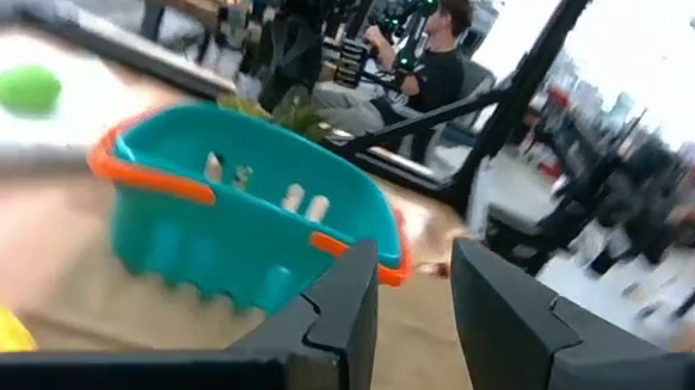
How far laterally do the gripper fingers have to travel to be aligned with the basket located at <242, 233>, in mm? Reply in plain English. 101 millimetres to the left to line up with the basket located at <242, 233>.
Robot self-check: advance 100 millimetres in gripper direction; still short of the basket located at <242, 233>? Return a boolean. true
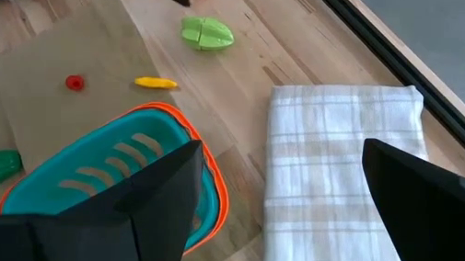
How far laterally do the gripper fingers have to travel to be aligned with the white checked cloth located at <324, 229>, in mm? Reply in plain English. 66 millimetres to the right to line up with the white checked cloth.
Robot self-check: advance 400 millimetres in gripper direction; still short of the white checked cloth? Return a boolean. false
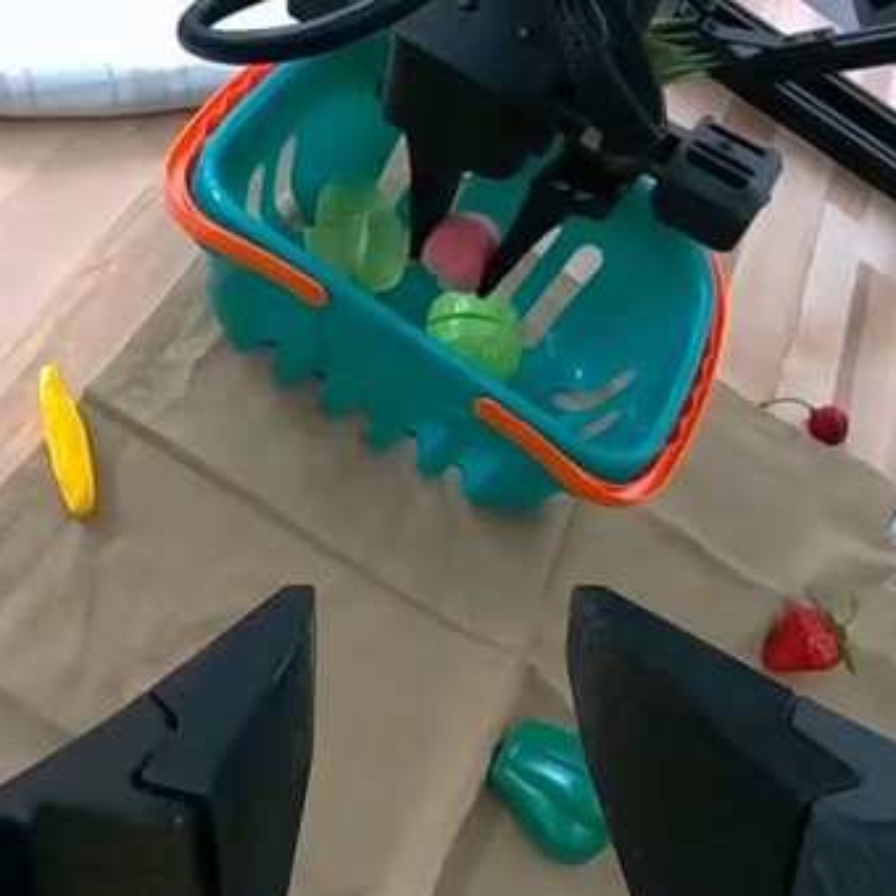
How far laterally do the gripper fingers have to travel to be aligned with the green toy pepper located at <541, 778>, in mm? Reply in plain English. 53 millimetres to the right to line up with the green toy pepper located at <541, 778>.
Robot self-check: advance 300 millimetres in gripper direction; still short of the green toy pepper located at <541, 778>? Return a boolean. false
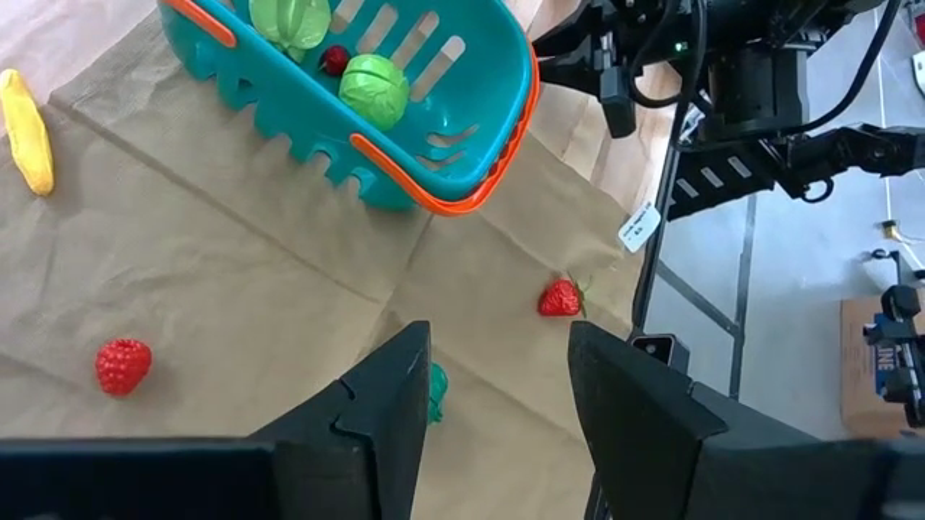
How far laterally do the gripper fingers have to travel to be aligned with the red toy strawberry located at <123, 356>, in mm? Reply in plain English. 179 millimetres to the left to line up with the red toy strawberry located at <123, 356>.
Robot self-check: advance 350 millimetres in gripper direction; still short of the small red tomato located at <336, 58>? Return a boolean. false
